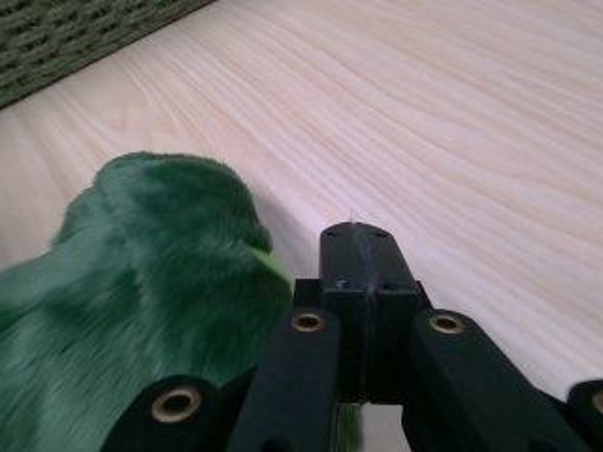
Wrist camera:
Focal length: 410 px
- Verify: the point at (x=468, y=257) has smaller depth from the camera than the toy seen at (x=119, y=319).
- Nope
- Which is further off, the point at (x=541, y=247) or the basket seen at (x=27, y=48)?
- The basket seen at (x=27, y=48)
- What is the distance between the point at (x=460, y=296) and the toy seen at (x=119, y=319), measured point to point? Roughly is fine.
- About 0.13 m
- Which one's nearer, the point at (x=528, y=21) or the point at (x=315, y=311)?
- The point at (x=315, y=311)
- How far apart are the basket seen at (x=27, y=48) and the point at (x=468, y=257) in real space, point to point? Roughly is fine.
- About 0.30 m
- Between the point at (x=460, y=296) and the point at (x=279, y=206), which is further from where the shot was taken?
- The point at (x=279, y=206)
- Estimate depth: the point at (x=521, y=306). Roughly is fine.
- About 0.16 m
